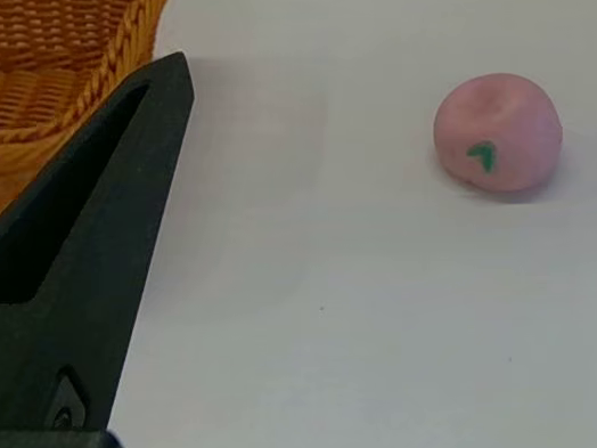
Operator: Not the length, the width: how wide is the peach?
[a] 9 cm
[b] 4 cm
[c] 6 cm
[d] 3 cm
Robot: [c] 6 cm
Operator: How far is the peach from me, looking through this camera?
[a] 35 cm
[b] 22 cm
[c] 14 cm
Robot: [a] 35 cm
